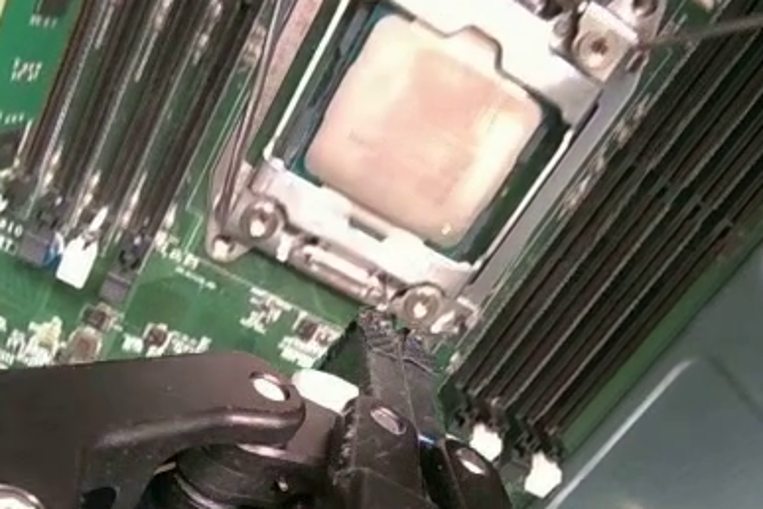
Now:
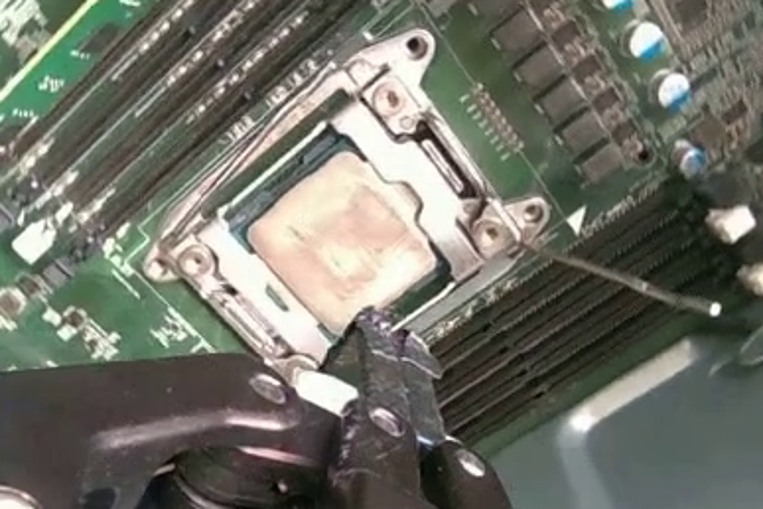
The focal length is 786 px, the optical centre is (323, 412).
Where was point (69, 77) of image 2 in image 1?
[46, 57]
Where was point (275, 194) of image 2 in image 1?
[321, 105]
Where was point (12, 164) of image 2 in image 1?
[30, 187]
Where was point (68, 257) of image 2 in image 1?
[120, 265]
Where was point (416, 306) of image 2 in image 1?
[531, 182]
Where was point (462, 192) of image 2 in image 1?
[544, 11]
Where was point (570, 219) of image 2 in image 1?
out of view
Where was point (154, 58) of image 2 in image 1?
out of view
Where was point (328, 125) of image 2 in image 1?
out of view
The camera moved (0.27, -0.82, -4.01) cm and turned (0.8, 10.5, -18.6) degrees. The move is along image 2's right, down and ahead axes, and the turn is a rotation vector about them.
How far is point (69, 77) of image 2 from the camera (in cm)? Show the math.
In image 1: (46, 57)
Lens distortion: small
Without the rotation = (46, 57) rotated by (-0.8, -10.5, 18.6) degrees = (16, -53)
Parallax in y = -53 - 77 = -130 px
Pixels from centre = -53 - 412 = -465 px
Depth = (focal length * move down - pixels from centre * move ahead) / parallax = (786 * (-0.82) - (-465) * (-4.01)) / (-130) = (-644.52 - 1864.65) / (-130) = -2509.17 / (-130) = 19.3 cm
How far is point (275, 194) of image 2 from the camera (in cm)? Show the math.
In image 1: (321, 105)
Lens distortion: small
Without the rotation = (321, 105) rotated by (-0.8, -10.5, 18.6) degrees = (276, 108)
Parallax in y = 108 - 194 = -86 px
Pixels from centre = 108 - 412 = -304 px
Depth = (focal length * move down - pixels from centre * move ahead) / parallax = (786 * (-0.82) - (-304) * (-4.01)) / (-86) = (-644.52 - 1219.04) / (-86) = -1863.56 / (-86) = 21.7 cm
